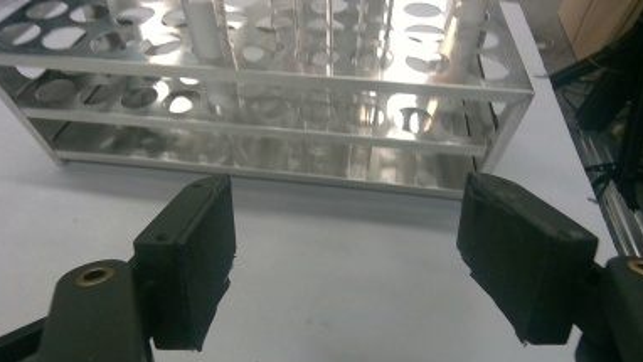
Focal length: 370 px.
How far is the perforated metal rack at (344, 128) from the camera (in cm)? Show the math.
Actual span: about 24.3 cm
Edge pixels: (2, 98), (531, 98)
Span in pixels = 531 - 2 = 529 px
Depth = focal length * actual span / span in pixels = 370 * 24.3 / 529 = 17.0 cm
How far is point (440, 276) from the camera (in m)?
0.172
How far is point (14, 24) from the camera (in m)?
0.172
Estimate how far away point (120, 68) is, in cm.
15.6
